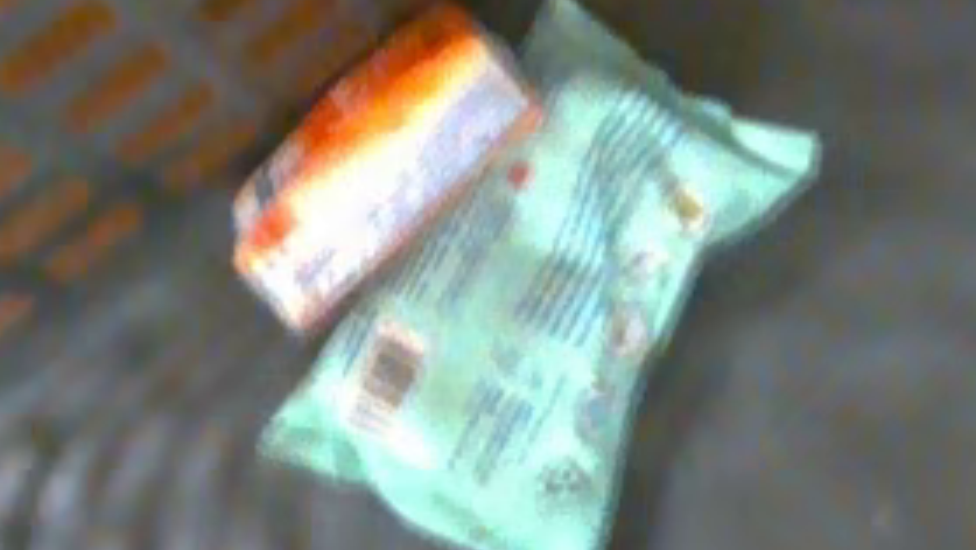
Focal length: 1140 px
Prompt: real length of the small orange carton?
1. 0.04 metres 2. 0.08 metres
Response: 2

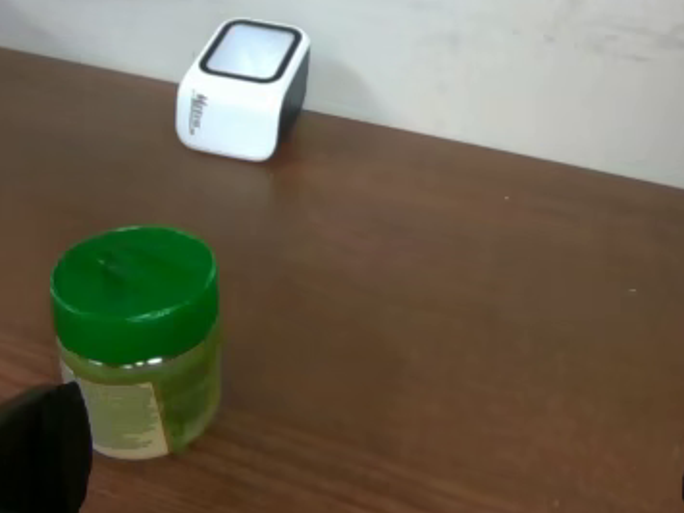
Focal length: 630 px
Prompt: real length of the green-lidded jar?
1. 0.06 metres 2. 0.10 metres
Response: 2

